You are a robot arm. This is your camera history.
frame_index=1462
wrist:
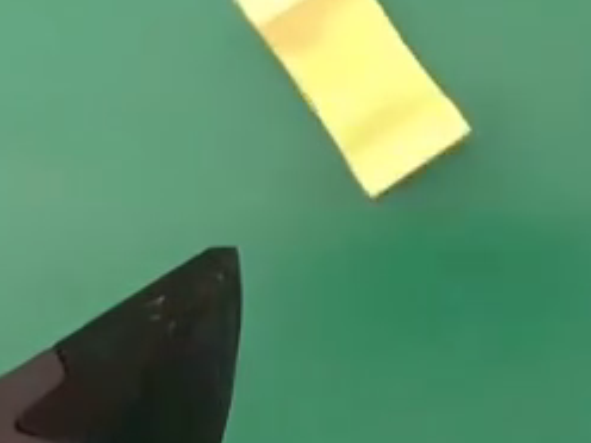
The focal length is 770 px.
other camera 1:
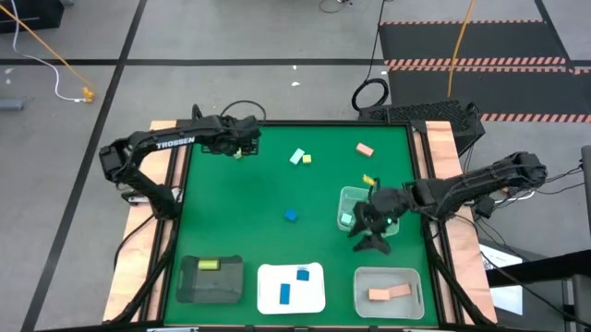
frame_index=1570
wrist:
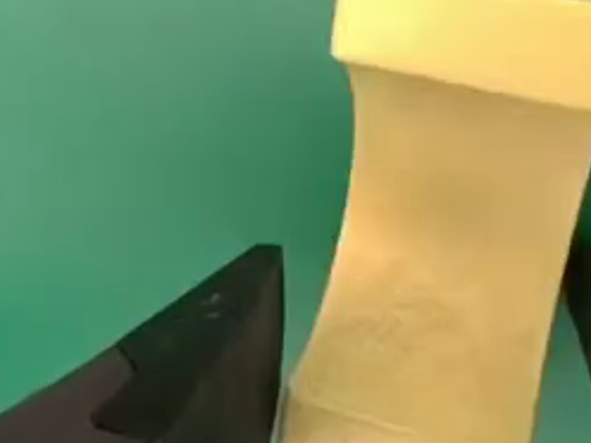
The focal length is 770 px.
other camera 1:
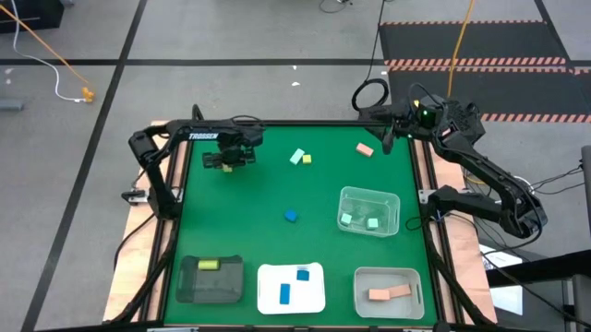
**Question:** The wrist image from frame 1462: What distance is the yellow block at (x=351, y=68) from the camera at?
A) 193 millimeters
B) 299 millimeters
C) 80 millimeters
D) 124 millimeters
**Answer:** A)

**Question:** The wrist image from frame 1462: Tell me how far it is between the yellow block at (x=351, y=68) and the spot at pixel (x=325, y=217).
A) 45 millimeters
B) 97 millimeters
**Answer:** A)

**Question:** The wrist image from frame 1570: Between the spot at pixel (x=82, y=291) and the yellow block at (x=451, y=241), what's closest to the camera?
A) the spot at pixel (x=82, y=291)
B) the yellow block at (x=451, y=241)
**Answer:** B)

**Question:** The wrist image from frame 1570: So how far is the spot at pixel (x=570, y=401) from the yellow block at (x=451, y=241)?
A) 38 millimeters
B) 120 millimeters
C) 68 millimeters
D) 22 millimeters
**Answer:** A)

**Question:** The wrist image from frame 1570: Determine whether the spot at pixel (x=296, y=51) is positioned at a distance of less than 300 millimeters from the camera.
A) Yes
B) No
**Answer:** A)

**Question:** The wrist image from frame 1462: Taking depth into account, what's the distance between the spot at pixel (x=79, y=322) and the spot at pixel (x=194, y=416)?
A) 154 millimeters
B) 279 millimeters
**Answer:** A)

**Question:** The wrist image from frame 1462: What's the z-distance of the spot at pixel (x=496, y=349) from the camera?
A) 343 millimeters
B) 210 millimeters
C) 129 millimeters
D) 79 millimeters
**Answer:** B)

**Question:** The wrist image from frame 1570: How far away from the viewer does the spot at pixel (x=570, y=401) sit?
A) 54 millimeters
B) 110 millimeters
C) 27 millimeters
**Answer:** B)

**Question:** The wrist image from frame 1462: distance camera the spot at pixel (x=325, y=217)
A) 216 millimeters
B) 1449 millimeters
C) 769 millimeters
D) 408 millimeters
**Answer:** A)

